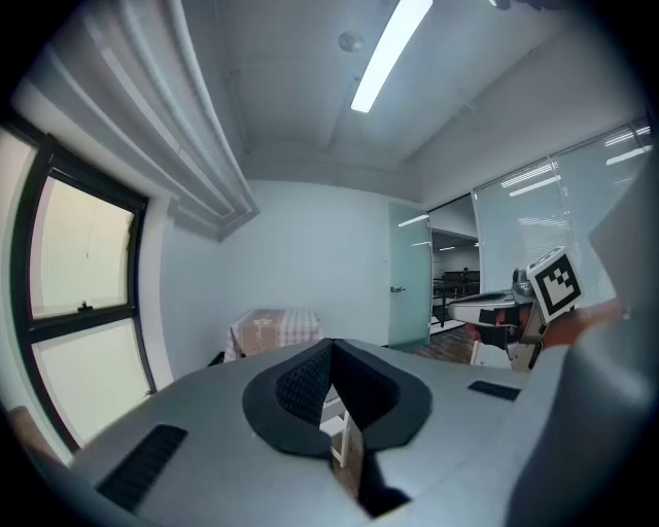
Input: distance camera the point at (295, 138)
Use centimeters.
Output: Around 203.0 centimeters.
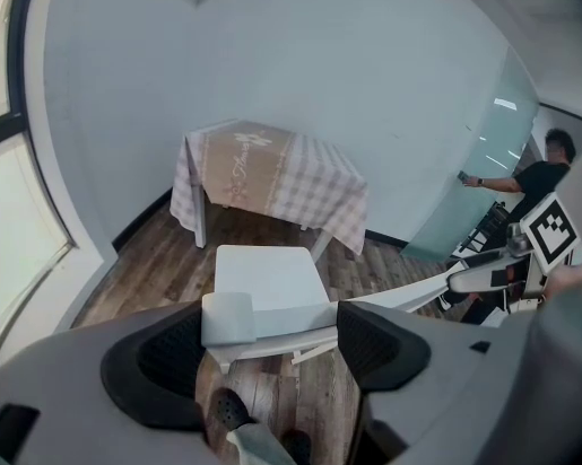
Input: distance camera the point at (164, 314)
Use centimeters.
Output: Around 6.9 centimeters.
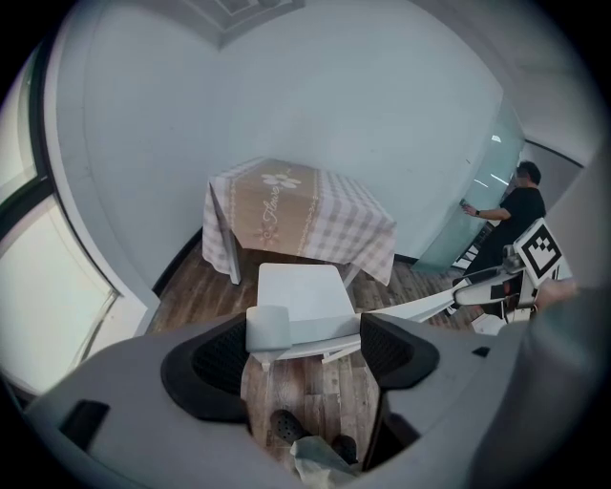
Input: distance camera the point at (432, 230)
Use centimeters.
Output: Around 137.3 centimeters.
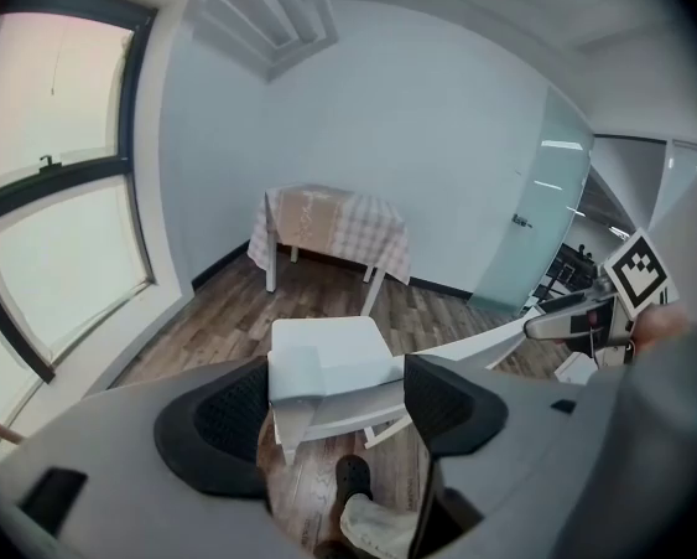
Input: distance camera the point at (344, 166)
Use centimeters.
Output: Around 137.4 centimeters.
